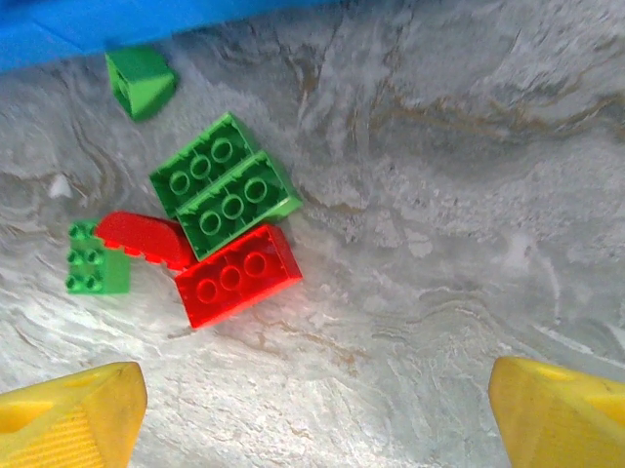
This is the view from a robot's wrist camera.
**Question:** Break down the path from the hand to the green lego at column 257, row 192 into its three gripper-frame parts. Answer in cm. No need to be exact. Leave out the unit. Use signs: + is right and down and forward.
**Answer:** [-3, 0, 13]

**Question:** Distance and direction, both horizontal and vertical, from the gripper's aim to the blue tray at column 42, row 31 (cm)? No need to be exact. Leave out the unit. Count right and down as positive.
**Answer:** [-16, -9]

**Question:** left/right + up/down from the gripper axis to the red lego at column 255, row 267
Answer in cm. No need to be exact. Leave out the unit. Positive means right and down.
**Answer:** [-3, 3]

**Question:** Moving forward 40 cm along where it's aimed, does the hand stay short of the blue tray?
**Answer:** Nope

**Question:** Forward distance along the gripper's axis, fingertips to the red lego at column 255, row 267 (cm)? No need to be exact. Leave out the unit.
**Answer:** 11

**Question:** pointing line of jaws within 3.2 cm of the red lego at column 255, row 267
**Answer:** Nope

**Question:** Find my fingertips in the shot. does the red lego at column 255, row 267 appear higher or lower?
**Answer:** Higher

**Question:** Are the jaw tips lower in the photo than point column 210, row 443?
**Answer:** Nope

